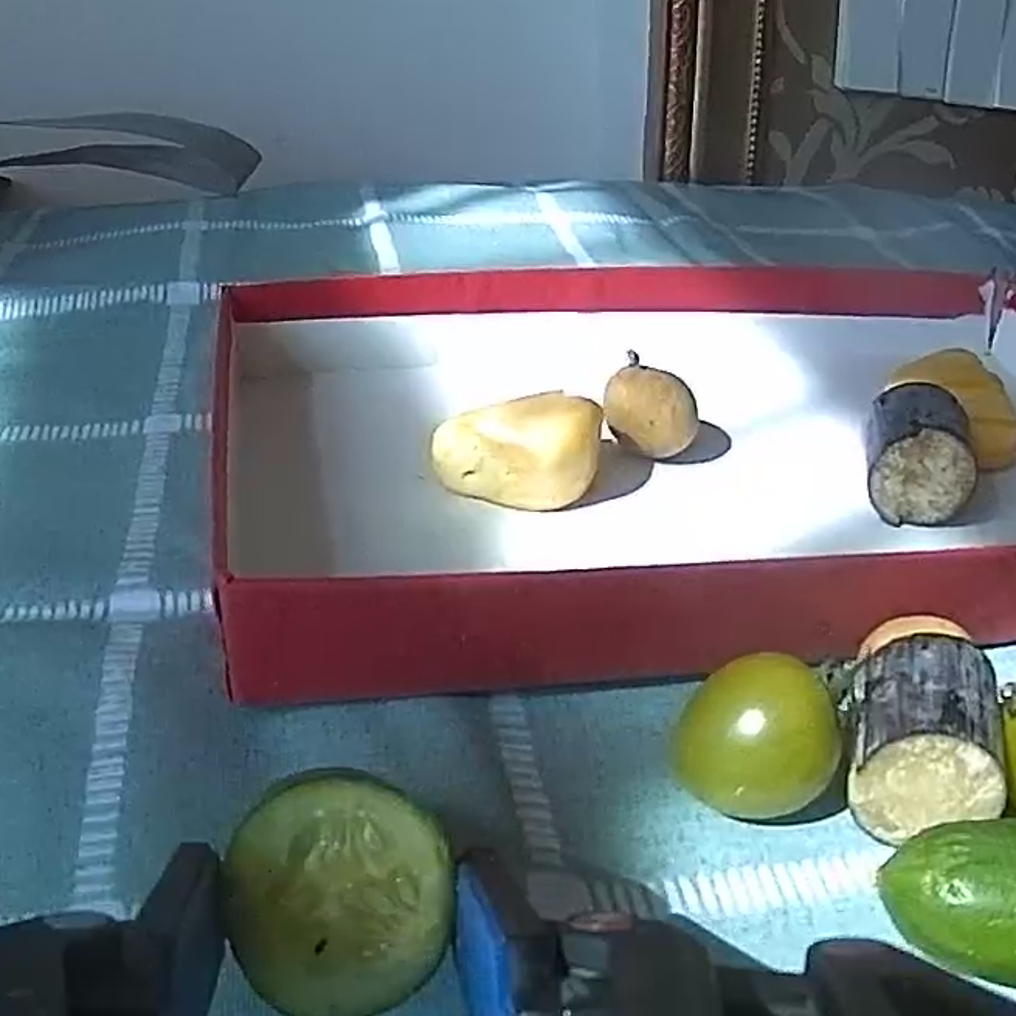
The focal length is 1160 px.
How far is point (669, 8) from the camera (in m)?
0.62
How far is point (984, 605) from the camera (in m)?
0.26
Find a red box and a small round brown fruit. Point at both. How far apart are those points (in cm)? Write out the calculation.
Red box: pixel (357, 580), depth ~ 23.7 cm
Small round brown fruit: pixel (650, 405), depth ~ 33.2 cm
Offset in the image plane ~ 10.3 cm
Depth offset = 33.2 - 23.7 = 9.5 cm
Straight-line distance = sqrt(offset in the image plane**2 + depth offset**2) = sqrt(10.3**2 + 9.5**2) = 14.0 cm
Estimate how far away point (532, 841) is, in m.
0.23
